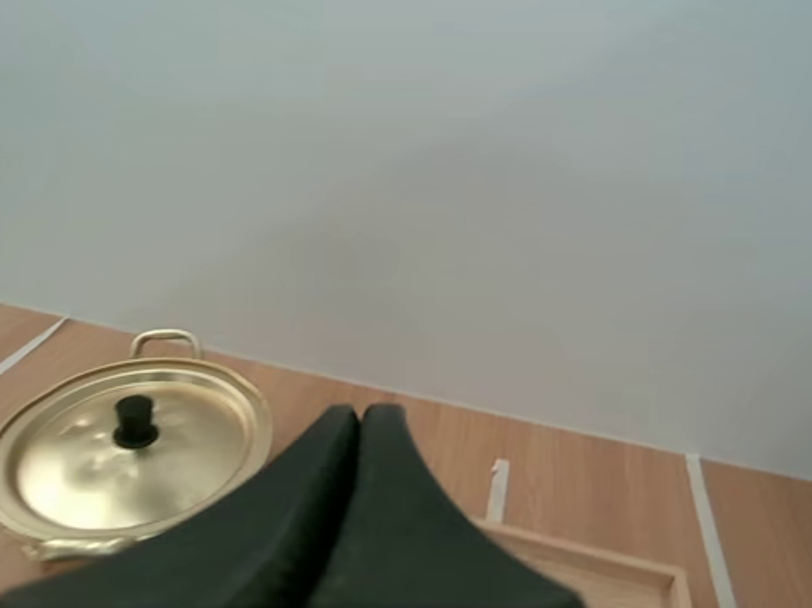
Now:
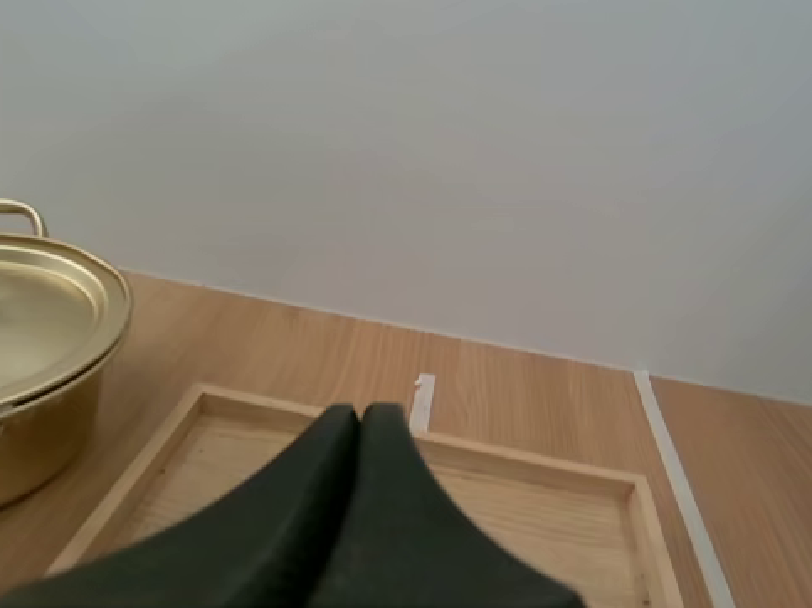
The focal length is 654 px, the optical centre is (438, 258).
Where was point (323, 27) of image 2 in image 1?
[414, 178]
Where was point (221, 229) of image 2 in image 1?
[330, 329]
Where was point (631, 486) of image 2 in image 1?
[671, 578]
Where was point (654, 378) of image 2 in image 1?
[704, 461]
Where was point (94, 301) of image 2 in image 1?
[245, 420]
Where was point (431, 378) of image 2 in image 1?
[505, 464]
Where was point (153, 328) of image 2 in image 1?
[280, 417]
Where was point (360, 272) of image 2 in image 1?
[445, 366]
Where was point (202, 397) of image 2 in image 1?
hidden
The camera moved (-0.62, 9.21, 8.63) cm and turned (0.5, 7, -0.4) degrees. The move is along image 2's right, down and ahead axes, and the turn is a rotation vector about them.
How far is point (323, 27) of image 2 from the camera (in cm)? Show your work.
In image 1: (414, 178)
Lens distortion: small
With the camera's turn undone = (414, 178) rotated by (-0.5, -7, 0.4) degrees = (334, 182)
Parallax in y = 182 − 27 = 155 px
Pixels from centre = 182 − 258 = -76 px
Depth = (focal length × move down − pixels from centre × move ahead) ÷ parallax = (654 × 9.21 − (-76) × 8.63) ÷ 155 = (6023.34 − (-655.88)) ÷ 155 = 6679.22 ÷ 155 = 43.1 cm
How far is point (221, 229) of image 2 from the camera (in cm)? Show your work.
In image 1: (330, 329)
Lens distortion: small
With the camera's turn undone = (330, 329) rotated by (-0.5, -7, 0.4) degrees = (245, 336)
Parallax in y = 336 − 229 = 107 px
Pixels from centre = 336 − 258 = 78 px
Depth = (focal length × move down − pixels from centre × move ahead) ÷ parallax = (654 × 9.21 − 78 × 8.63) ÷ 107 = (6023.34 − 673.14) ÷ 107 = 5350.2 ÷ 107 = 50.0 cm
